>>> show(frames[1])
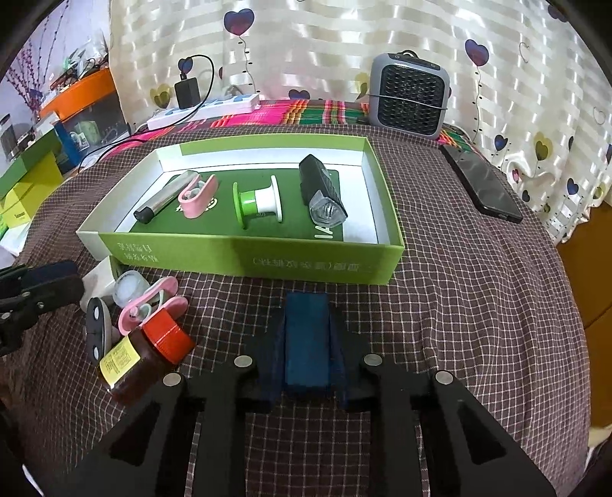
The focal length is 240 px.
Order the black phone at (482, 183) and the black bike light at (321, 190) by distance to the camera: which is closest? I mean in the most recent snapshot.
the black bike light
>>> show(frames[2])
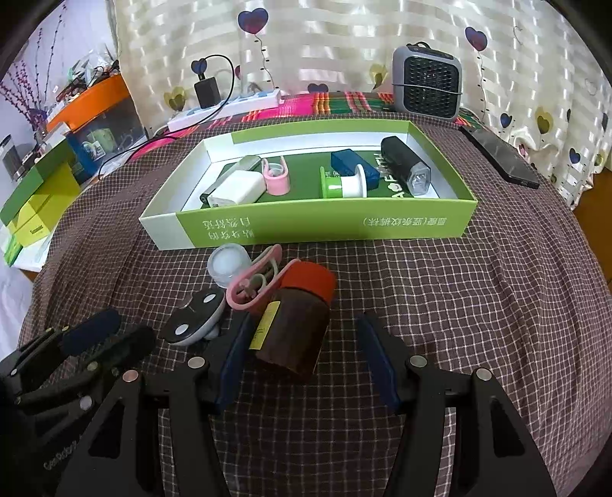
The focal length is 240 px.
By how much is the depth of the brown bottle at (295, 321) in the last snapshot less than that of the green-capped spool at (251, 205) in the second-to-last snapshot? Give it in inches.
2.3 inches
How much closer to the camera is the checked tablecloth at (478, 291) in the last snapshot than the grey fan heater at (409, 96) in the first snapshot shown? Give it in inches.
4.9 inches
